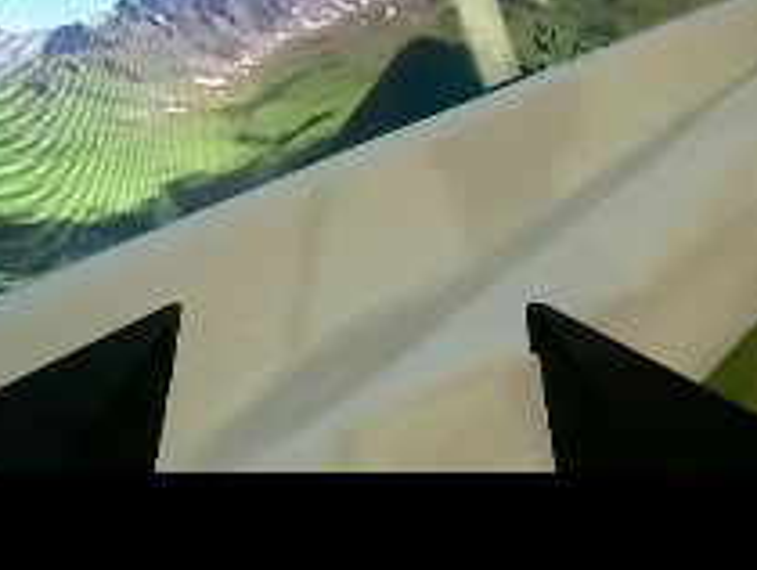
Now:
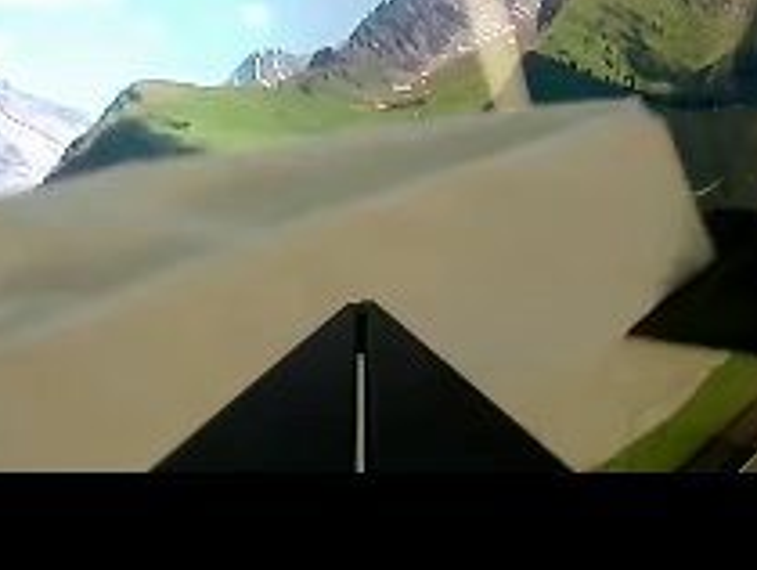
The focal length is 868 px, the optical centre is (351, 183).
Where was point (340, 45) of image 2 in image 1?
[98, 19]
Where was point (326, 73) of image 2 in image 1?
[74, 63]
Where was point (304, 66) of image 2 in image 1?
[32, 51]
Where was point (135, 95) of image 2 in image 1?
out of view
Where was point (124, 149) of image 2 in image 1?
out of view
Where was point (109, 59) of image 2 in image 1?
out of view
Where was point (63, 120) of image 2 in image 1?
out of view
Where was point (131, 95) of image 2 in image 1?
out of view
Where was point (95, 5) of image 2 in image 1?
out of view
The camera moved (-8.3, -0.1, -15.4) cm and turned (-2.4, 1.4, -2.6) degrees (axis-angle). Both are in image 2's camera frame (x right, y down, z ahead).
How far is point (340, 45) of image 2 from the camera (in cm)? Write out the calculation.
In image 1: (98, 19)
Lens distortion: small
Without the rotation = (98, 19) rotated by (2.4, -1.4, 2.6) degrees = (81, -32)
Parallax in x = 81 − 340 = -259 px
Pixels from centre = 81 − 351 = -270 px
Depth = (focal length × move right − pixels from centre × move ahead) / parallax = (868 × (-8.3) − (-270) × (-15.4)) / (-259) = (-7204.4 − 4158) / (-259) = -11362.4 / (-259) = 43.9 cm
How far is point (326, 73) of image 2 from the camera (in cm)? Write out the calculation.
In image 1: (74, 63)
Lens distortion: small
Without the rotation = (74, 63) rotated by (2.4, -1.4, 2.6) degrees = (55, 11)
Parallax in x = 55 − 326 = -271 px
Pixels from centre = 55 − 351 = -296 px
Depth = (focal length × move right − pixels from centre × move ahead) / parallax = (868 × (-8.3) − (-296) × (-15.4)) / (-271) = (-7204.4 − 4558.4) / (-271) = -11762.8 / (-271) = 43.4 cm
